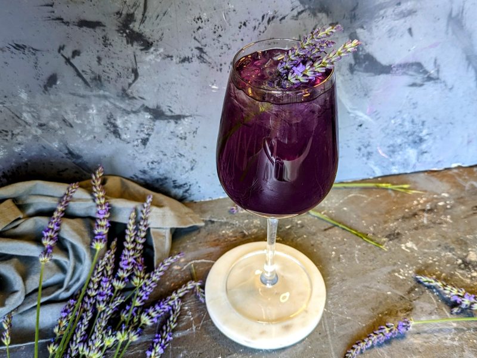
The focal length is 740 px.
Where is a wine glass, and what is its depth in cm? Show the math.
Location: (272, 189)
Endpoints: (263, 346), (279, 39)
Size in pixels = √((279 − 263)² + (346 − 39)²) = 307 px
Real size ≈ 21.4 cm
Distance = focal length × real size / size in pixels = 740 × 21.4 / 307 = 51.6 cm
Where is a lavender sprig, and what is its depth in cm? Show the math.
Location: (100, 210)
Endpoints: (99, 166), (101, 248)
Size in pixels = √((101 − 99)² + (248 − 166)²) = 82 px
Real size ≈ 6.5 cm
Distance = focal length × real size / size in pixels = 740 × 6.5 / 82 = 58.7 cm
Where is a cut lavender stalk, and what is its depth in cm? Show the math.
Location: (378, 186)
Endpoints: (334, 184), (422, 192)
Size in pixels = √((422 − 334)² + (192 − 184)²) = 88 px
Real size ≈ 8.3 cm
Distance = focal length × real size / size in pixels = 740 × 8.3 / 88 = 69.8 cm
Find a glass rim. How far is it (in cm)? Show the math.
Location: (268, 90)
Endpoints: (233, 58), (324, 84)
Size in pixels = √((324 − 233)² + (84 − 58)²) = 95 px
Real size ≈ 6.3 cm
Distance = focal length × real size / size in pixels = 740 × 6.3 / 95 = 49.1 cm
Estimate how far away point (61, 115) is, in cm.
59.6
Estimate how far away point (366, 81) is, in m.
0.624
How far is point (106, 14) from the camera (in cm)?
54.8
